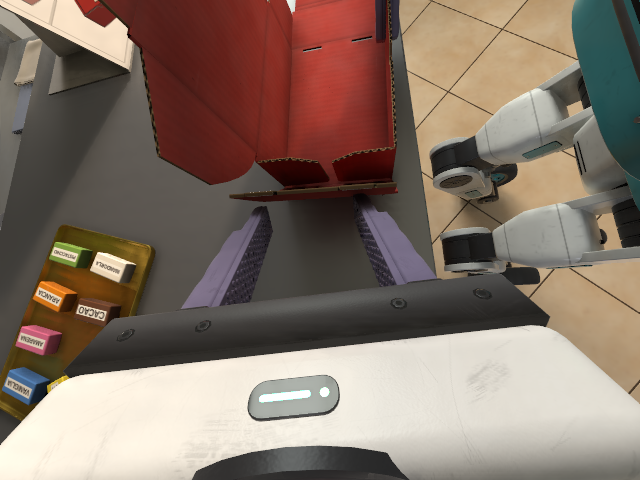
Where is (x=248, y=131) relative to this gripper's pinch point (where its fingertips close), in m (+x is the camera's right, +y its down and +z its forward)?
(-0.064, -0.085, 0.037)

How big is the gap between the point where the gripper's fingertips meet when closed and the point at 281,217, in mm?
117

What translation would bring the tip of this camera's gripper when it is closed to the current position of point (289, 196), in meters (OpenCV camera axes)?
(-0.017, -0.012, -0.012)

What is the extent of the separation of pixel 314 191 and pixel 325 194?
2.3 cm

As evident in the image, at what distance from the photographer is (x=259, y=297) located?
302mm

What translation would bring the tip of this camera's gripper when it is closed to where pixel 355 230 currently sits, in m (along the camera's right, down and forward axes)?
(0.049, 0.011, 0.085)

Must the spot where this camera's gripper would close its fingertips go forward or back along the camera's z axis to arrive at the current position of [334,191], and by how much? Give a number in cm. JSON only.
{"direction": "back", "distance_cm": 3.5}

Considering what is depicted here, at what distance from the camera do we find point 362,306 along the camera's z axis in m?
0.073

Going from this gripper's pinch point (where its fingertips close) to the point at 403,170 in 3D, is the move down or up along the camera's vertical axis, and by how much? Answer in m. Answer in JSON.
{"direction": "up", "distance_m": 0.060}

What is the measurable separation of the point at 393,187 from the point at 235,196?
115mm

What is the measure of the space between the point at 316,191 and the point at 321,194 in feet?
0.065

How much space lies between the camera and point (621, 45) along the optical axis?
0.779ft

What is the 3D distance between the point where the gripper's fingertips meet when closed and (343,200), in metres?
0.105

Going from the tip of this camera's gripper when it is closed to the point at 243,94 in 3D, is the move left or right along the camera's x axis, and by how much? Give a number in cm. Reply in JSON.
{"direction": "left", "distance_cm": 6.7}

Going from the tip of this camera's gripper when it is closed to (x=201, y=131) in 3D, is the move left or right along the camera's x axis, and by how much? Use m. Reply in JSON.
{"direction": "left", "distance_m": 0.082}

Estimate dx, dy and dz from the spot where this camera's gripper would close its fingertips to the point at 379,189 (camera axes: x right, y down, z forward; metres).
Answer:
(0.049, -0.013, -0.034)

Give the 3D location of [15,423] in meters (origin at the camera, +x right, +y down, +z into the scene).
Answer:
(-0.429, 0.259, 0.347)

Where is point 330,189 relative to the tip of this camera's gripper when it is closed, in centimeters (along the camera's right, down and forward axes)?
(1.4, -1.2, -3.8)

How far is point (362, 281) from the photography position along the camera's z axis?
0.915 ft

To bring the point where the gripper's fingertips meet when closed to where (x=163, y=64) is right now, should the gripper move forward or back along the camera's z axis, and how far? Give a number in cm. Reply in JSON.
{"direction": "back", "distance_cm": 5.0}
